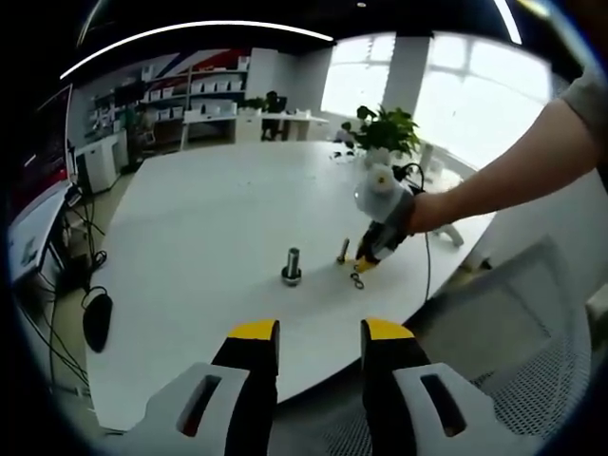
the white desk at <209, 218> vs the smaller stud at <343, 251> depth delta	5.9 cm
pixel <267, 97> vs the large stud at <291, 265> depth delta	294.3 cm
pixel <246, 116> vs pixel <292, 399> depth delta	229.7 cm
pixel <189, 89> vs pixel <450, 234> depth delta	269.4 cm
